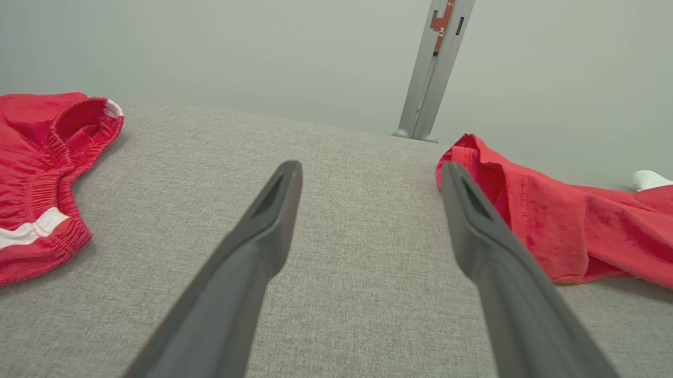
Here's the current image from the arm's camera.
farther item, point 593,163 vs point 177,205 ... point 593,163
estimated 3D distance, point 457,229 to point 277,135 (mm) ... 338
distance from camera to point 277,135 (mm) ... 401
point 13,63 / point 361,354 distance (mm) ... 959
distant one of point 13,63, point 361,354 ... point 13,63
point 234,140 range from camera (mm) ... 375
